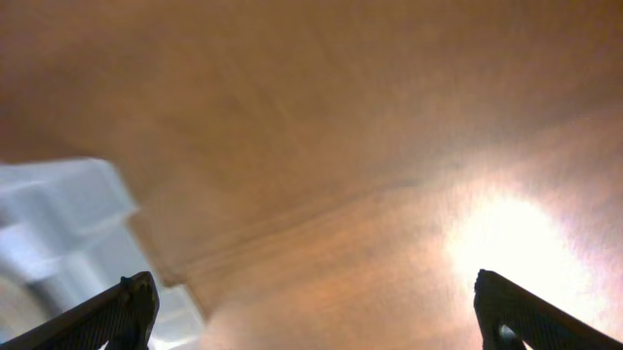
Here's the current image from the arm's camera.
<question>Please compute the straight-line distance between point 457,286 and point 261,38. Report lengths in mm. Leave out the unit.</question>
<answer>346</answer>
<question>Give me the depth of point 466,276. Report lengths in mm. Leave out the unit.</question>
<answer>358</answer>
<question>dist point 604,50 to point 466,276, in mm? Leave out the unit.</question>
<answer>266</answer>
<question>Give the depth of point 234,155 relative to the camera. Report lengths in mm. Leave out the unit.</question>
<answer>339</answer>
<question>how far is it point 88,231 to point 234,155
Report lengths in mm. Leave out the unit.</question>
<answer>196</answer>
<question>Can you see whether point 604,50 or point 88,231 is farther from the camera?</question>
<answer>point 88,231</answer>
<question>I'd like the distance from the camera to point 370,247. Report lengths in mm. Leave out the unit.</question>
<answer>355</answer>
<question>Where along the depth axis is point 261,38, counting from the camera, in mm? Leave out the unit.</question>
<answer>314</answer>
